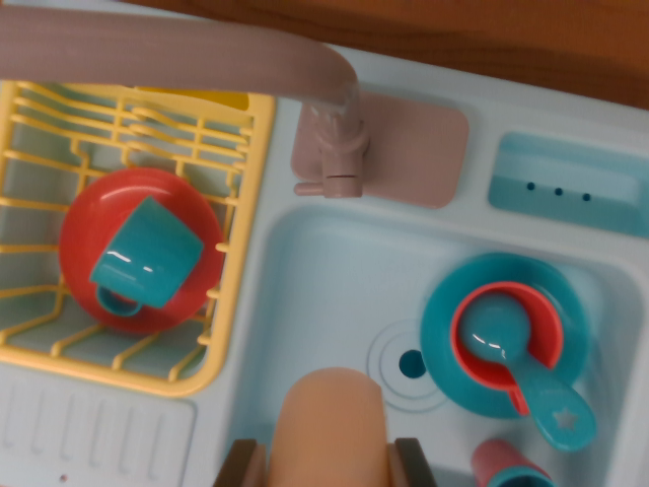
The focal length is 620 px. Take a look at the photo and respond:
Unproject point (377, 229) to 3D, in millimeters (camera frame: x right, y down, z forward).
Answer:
(31, -12, 381)

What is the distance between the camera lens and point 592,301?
37.3cm

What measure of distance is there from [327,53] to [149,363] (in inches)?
8.85

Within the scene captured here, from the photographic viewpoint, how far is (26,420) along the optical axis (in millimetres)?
340

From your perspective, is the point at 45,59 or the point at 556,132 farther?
the point at 556,132

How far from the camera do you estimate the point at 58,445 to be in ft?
1.115

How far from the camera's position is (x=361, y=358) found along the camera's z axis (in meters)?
0.388

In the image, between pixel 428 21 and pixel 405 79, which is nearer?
pixel 405 79

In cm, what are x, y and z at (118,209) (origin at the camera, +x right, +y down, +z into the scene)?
(-12.6, -2.4, 37.3)

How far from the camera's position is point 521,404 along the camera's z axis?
0.344 m

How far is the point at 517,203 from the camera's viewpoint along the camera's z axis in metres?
0.356

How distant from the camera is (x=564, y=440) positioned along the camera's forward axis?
322 mm

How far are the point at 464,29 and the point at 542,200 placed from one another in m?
0.137

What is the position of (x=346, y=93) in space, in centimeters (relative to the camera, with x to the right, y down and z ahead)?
(0.6, -4.9, 19.6)

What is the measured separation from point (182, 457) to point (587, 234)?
24.3 centimetres

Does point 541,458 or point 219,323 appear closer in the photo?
point 219,323

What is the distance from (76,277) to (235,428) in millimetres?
133

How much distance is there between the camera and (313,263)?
0.387 metres

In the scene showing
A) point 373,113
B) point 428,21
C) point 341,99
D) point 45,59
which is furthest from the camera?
point 428,21

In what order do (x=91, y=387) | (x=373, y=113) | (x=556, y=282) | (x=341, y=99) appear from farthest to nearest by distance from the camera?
1. (x=556, y=282)
2. (x=91, y=387)
3. (x=373, y=113)
4. (x=341, y=99)

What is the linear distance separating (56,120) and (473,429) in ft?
1.014

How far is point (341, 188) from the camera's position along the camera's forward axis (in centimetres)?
27.3

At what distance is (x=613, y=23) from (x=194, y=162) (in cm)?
29.0
